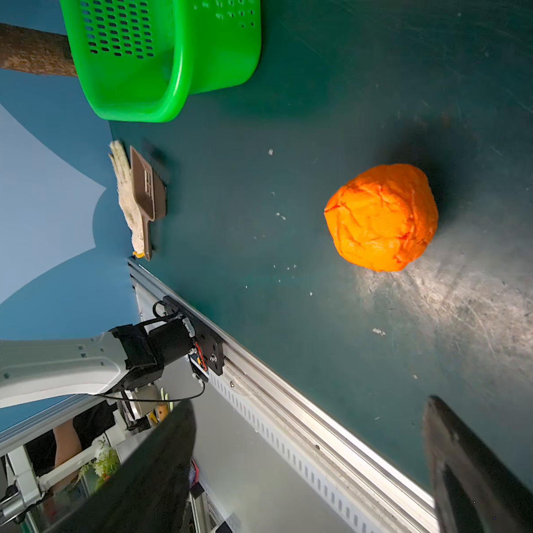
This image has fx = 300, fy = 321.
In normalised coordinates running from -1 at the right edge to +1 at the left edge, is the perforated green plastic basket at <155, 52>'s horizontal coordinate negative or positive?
positive
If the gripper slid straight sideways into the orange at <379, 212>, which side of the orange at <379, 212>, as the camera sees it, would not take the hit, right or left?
right
